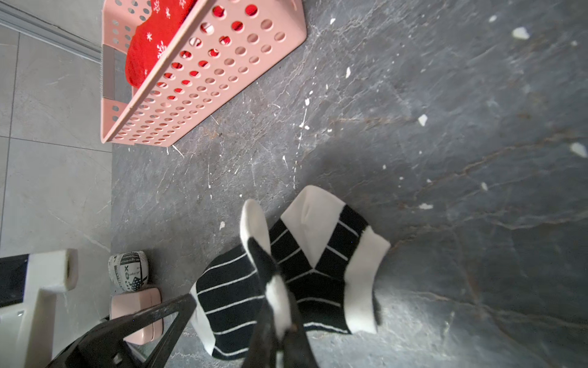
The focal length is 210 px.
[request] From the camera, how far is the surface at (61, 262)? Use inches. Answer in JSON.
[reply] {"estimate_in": 6.2}
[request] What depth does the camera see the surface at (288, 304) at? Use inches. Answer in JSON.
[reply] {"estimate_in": 3.1}
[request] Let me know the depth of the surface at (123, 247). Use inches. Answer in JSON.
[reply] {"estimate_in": 18.0}
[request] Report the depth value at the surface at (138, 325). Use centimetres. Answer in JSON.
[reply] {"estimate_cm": 17.1}
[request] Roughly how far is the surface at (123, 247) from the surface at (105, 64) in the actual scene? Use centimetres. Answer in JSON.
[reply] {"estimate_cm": 34.9}
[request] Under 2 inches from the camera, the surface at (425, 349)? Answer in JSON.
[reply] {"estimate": false}
